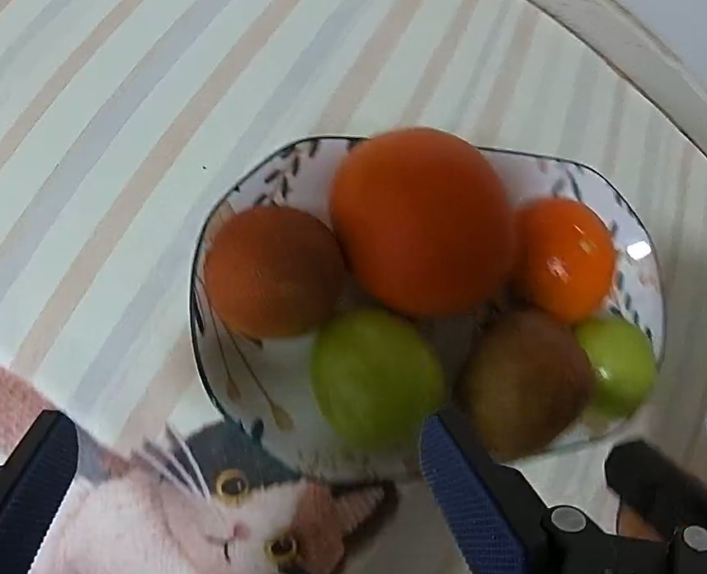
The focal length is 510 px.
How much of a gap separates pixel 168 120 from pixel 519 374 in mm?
207

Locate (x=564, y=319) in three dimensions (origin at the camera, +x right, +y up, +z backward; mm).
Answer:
(106, -16, -236)

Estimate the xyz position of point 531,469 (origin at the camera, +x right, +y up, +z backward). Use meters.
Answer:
(0.105, -0.102, -0.263)

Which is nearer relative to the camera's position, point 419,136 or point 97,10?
point 419,136

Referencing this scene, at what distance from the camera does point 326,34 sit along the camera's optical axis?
27.5 centimetres

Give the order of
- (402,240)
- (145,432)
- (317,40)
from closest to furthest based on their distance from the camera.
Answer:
1. (402,240)
2. (145,432)
3. (317,40)

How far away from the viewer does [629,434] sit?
0.289 metres

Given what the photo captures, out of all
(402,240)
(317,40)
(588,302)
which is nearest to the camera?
(402,240)

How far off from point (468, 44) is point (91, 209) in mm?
256

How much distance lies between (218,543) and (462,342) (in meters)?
0.145

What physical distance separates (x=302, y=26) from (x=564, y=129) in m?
0.186

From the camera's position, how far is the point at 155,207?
0.230 meters

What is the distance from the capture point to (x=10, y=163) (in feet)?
0.691

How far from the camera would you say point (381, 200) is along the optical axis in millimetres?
187

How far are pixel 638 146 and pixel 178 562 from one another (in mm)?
407

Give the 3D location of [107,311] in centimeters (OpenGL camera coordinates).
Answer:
(-11.3, -1.2, -21.5)

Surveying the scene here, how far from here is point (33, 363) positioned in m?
0.200

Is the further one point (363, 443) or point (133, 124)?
point (133, 124)

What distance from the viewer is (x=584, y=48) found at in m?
0.340

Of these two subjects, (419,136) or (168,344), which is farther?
(168,344)

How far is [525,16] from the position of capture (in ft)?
1.076

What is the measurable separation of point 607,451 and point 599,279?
125mm

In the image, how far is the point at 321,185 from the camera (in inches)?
9.30
